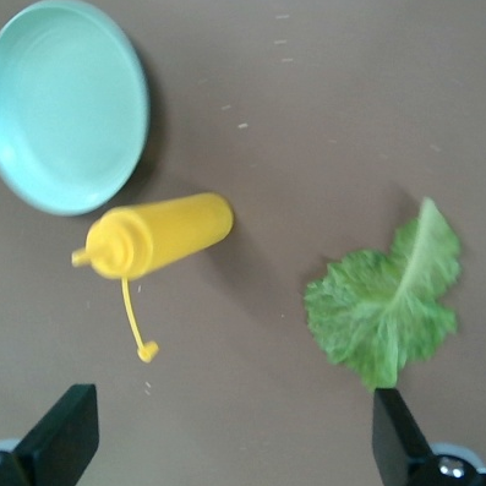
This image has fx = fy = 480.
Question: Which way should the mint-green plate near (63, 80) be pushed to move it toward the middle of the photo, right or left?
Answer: right

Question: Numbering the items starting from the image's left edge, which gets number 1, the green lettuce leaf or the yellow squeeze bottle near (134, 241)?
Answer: the yellow squeeze bottle

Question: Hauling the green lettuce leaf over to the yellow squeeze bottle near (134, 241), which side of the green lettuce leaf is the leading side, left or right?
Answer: left

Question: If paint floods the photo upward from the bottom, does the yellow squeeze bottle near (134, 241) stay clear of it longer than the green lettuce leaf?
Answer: yes

